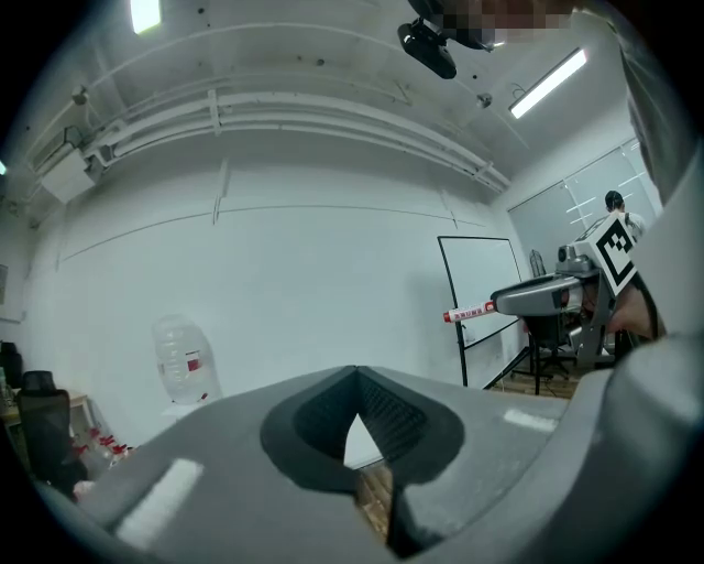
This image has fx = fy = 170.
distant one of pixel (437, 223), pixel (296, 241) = pixel (437, 223)
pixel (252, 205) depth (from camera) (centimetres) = 108.3
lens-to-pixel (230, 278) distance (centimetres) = 94.3
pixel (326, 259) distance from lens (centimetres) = 118.1
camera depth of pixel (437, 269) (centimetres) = 150.4
